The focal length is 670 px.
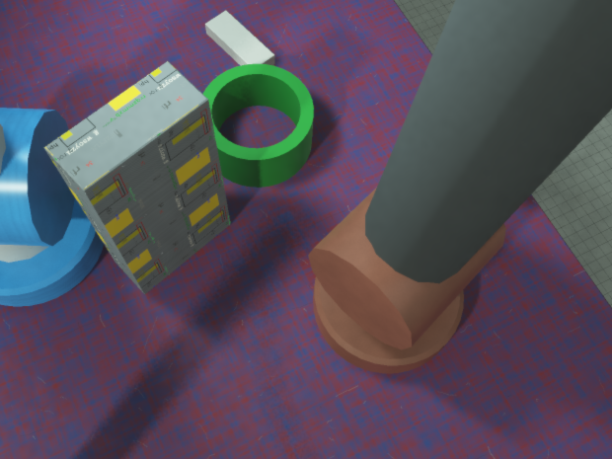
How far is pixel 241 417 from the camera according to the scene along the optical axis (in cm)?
51.8

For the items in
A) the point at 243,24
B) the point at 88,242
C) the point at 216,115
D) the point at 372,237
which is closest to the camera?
the point at 372,237

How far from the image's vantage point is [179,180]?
46.2 centimetres

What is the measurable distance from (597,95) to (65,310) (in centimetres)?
45.3

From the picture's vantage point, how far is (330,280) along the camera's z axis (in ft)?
1.49

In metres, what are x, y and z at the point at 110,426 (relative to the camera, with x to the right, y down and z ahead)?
(-0.149, 0.150, 0.512)

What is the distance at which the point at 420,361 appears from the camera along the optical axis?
514 mm

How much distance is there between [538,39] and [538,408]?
0.40 metres

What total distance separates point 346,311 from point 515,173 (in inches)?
8.95

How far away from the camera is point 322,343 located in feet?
1.78

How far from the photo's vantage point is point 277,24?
0.68 metres

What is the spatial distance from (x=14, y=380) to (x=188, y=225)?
182 mm

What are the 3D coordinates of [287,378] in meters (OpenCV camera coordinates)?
(-0.014, 0.117, 0.531)

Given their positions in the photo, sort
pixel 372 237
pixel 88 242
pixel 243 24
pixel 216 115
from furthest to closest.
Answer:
pixel 243 24
pixel 216 115
pixel 88 242
pixel 372 237

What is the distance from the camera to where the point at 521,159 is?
258 millimetres

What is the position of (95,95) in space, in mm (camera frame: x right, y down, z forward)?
(-199, -127, 637)

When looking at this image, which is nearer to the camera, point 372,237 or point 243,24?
point 372,237

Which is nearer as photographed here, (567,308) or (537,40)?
(537,40)

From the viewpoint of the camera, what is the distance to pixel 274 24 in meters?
0.68

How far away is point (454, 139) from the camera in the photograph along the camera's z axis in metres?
0.27

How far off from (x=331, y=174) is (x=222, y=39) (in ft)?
0.57

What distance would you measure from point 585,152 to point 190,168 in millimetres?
1216

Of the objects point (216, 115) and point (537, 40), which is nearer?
point (537, 40)
